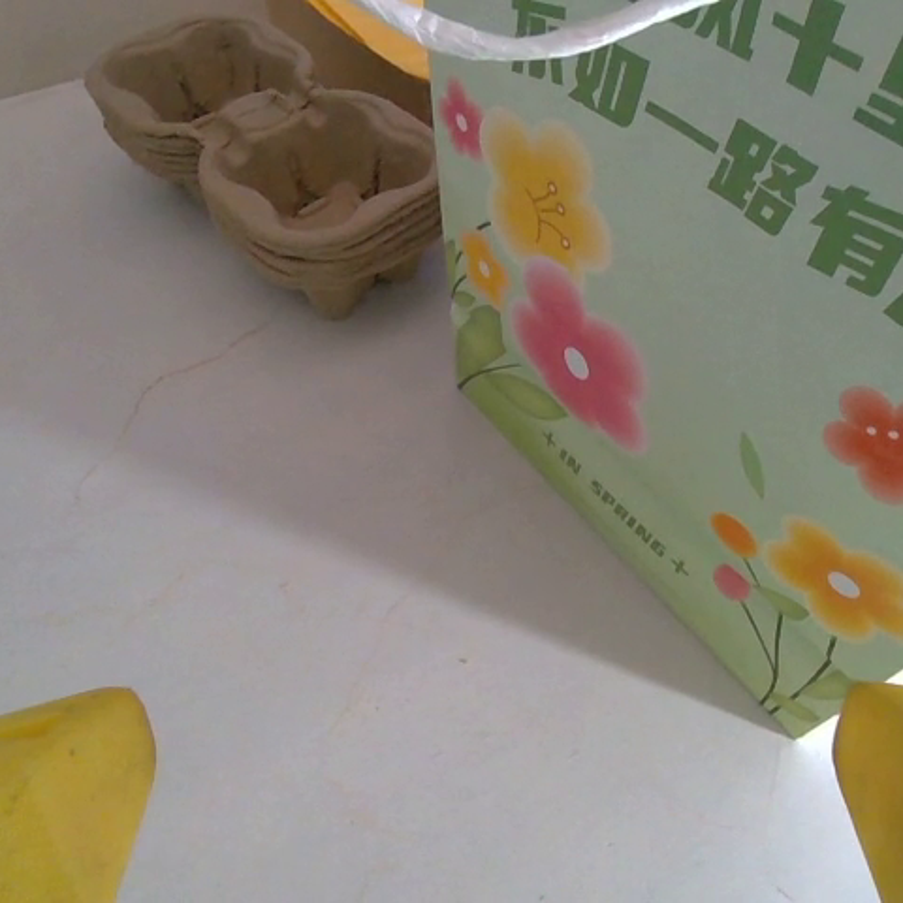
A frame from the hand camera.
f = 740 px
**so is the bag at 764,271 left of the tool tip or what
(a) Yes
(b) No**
b

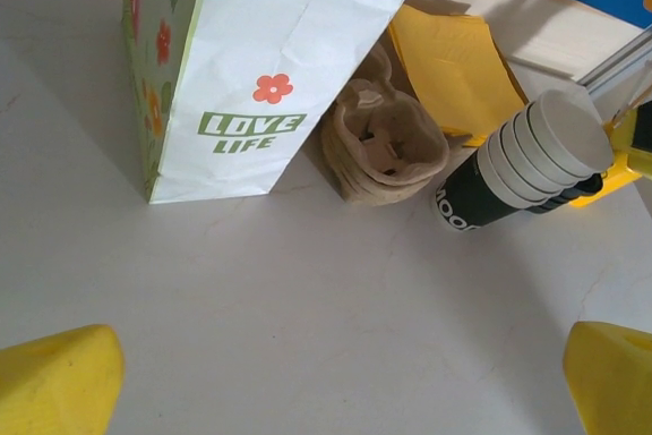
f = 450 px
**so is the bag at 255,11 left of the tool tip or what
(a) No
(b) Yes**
b

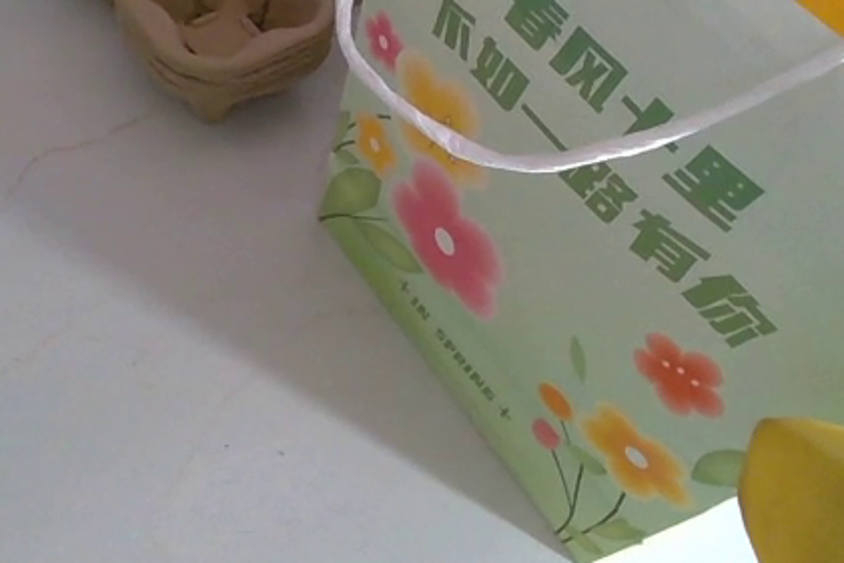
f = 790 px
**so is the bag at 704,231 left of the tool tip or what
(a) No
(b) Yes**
a

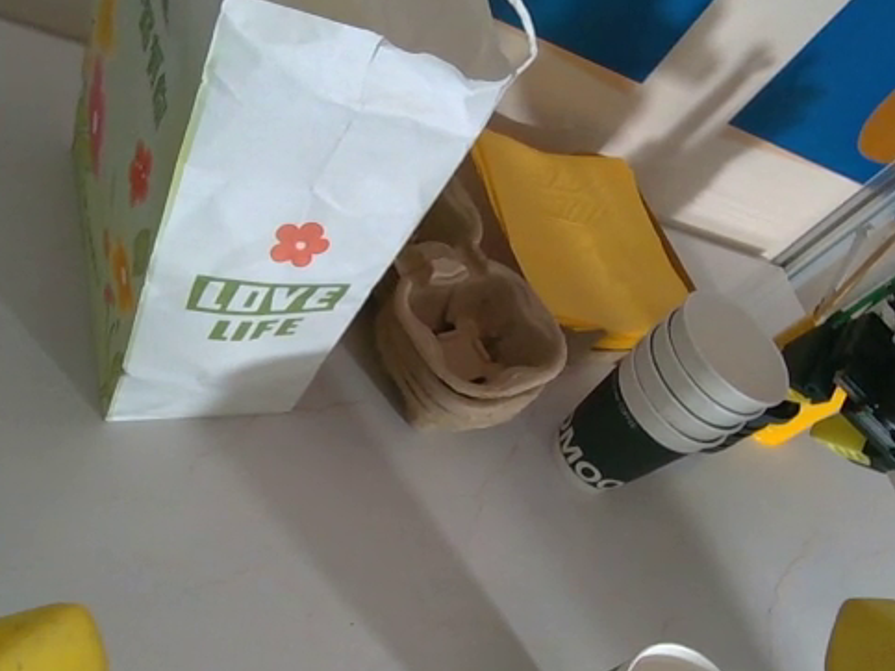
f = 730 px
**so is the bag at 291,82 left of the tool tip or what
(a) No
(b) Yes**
b

